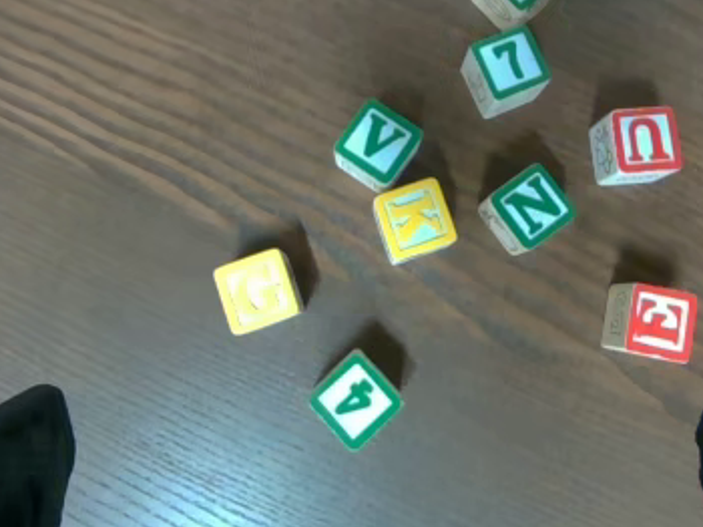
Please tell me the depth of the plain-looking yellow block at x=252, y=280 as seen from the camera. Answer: ~28 cm.
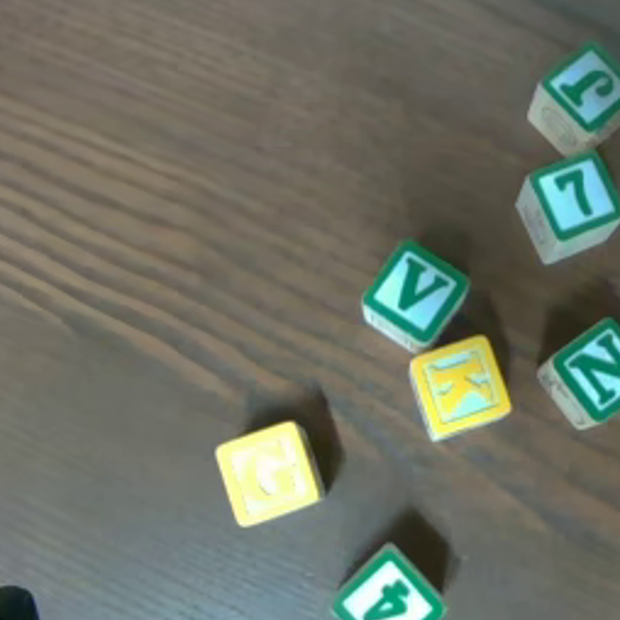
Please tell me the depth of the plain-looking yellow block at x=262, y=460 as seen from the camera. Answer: ~28 cm.
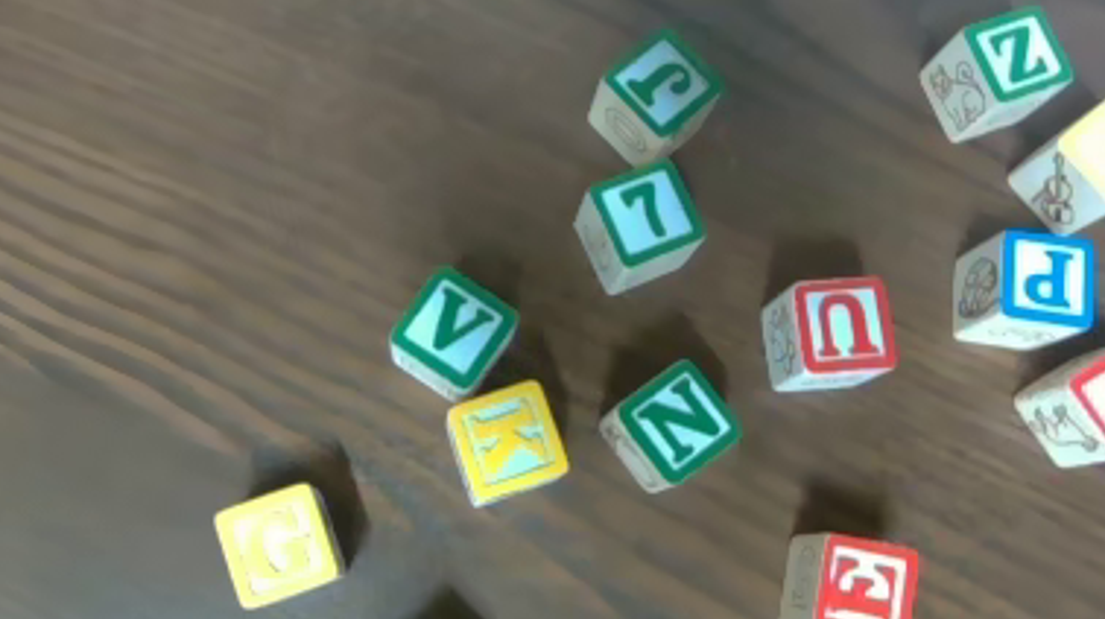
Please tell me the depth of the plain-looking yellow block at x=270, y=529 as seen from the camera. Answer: ~28 cm.
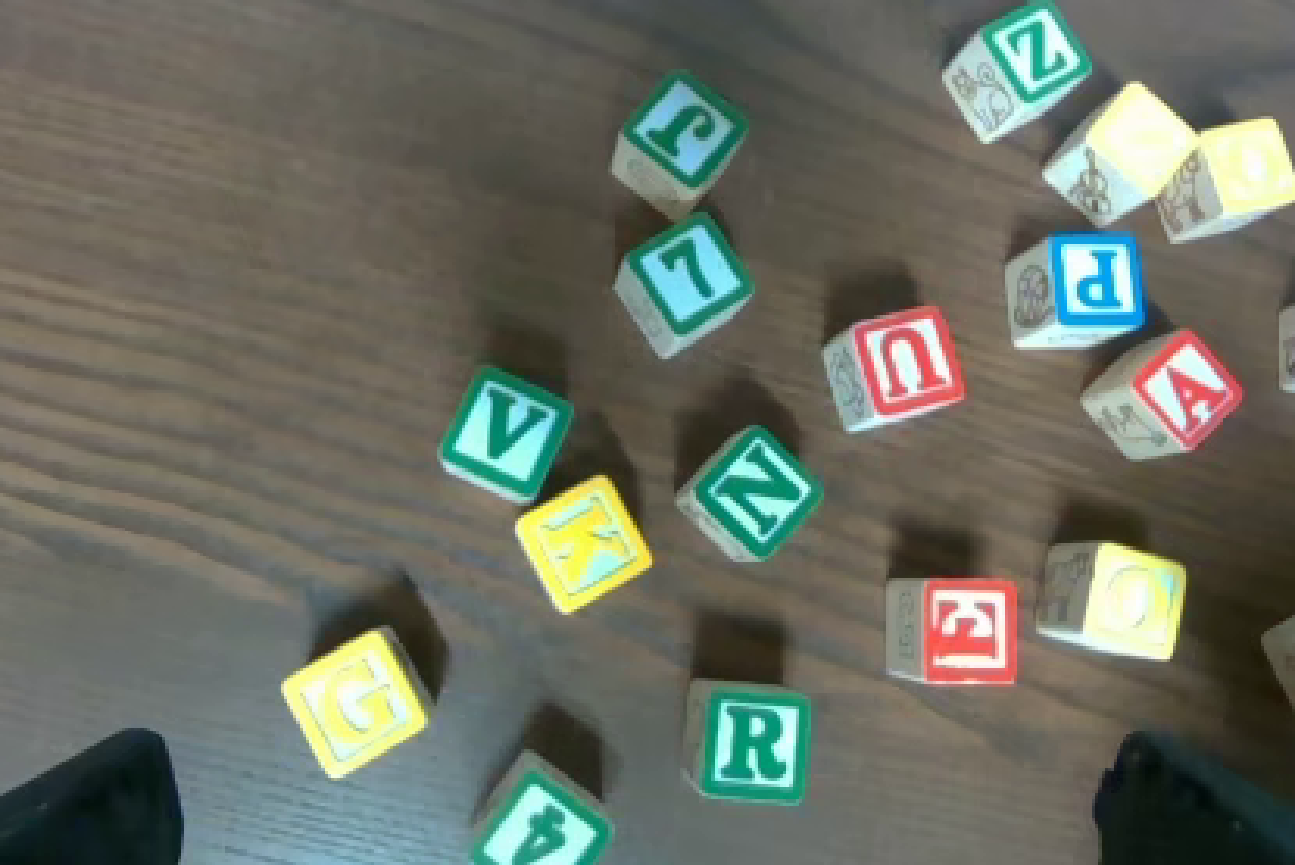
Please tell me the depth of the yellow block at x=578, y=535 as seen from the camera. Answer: ~29 cm.
